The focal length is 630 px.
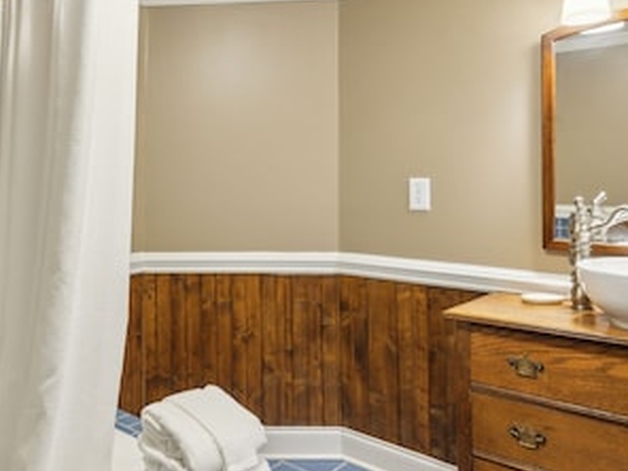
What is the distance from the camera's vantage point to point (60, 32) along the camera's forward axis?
4.81 ft

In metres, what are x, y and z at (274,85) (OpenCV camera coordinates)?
(-0.19, -0.65, 2.83)

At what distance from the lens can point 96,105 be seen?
1.44 m

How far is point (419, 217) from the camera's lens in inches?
106

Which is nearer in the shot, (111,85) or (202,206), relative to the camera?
(111,85)

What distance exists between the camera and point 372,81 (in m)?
2.80

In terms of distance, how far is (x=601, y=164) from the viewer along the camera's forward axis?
234cm

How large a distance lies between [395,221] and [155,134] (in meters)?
1.10

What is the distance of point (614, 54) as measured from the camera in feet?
7.55

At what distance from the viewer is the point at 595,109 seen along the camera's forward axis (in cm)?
235

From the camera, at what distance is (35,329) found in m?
1.49

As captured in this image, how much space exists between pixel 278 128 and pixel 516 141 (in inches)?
37.4

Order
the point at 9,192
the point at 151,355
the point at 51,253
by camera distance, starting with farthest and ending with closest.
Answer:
the point at 151,355 > the point at 9,192 > the point at 51,253

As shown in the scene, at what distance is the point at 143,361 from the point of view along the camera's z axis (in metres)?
2.72

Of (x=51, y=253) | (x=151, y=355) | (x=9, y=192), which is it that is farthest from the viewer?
(x=151, y=355)

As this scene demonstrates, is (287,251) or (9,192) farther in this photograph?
(287,251)

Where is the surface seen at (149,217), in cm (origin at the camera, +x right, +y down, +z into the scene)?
(-75, -8, 278)

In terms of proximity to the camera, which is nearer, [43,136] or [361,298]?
[43,136]

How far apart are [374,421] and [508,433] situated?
0.88 metres

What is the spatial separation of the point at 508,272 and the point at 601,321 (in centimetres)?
57

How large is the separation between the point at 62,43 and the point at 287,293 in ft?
5.33

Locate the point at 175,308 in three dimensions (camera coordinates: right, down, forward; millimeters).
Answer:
(-633, 331, 2772)

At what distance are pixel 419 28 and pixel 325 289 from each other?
1126mm
